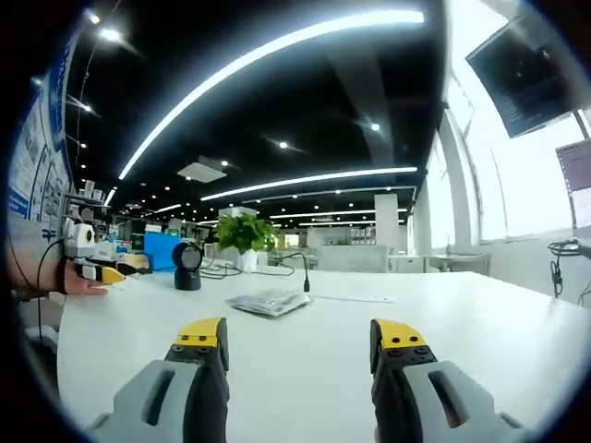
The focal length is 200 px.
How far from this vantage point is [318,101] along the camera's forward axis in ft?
7.694

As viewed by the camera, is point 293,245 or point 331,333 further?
point 293,245

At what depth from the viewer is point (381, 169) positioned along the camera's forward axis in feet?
12.735

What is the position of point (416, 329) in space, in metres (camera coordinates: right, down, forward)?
(0.180, 0.166, 0.253)

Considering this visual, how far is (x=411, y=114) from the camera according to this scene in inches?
92.29

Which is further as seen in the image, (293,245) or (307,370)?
(293,245)

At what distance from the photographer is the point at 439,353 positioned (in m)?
0.166

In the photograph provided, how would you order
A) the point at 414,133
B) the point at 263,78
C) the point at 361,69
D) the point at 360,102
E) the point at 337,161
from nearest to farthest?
the point at 361,69 < the point at 263,78 < the point at 360,102 < the point at 414,133 < the point at 337,161

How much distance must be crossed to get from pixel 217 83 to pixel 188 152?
2.371m

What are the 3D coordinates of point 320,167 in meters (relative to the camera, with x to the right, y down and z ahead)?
(0.307, -1.335, 4.186)

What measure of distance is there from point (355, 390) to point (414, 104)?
3180 millimetres

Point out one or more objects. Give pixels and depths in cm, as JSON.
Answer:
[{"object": "smooth white table", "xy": [305, 360], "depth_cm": 19.1}, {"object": "scanner", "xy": [186, 268], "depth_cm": 45.3}, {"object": "sheet goods", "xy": [268, 303], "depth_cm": 38.5}]

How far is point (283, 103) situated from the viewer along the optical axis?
2.397 metres

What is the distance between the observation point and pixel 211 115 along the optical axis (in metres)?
2.480

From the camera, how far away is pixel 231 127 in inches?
112.15

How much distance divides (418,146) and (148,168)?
20.287ft

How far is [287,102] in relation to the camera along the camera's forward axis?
7.826 ft

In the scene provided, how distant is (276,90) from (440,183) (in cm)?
295.7
